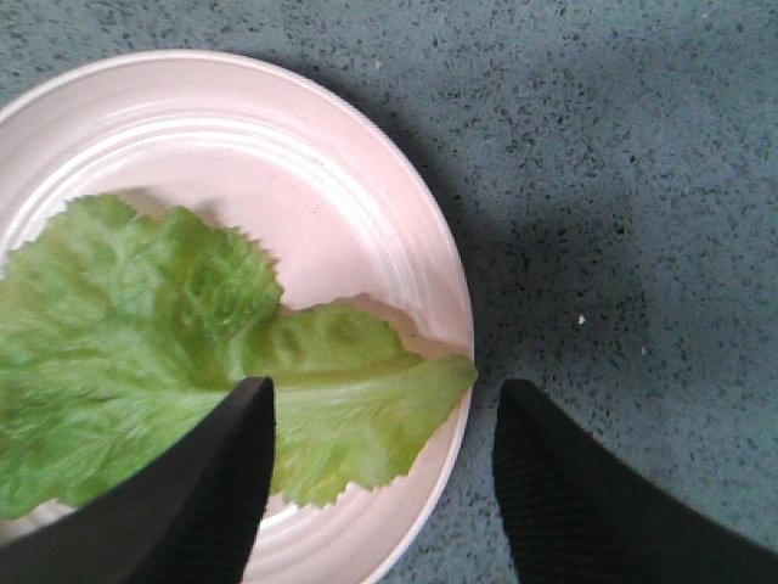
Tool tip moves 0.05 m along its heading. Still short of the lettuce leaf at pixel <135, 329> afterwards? Yes
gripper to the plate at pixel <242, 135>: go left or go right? Left
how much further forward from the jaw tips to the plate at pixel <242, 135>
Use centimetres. About 12.0 cm
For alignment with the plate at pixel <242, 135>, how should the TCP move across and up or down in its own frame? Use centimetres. Left 5.1 cm / up 3.9 cm
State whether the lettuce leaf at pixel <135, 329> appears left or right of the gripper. Left
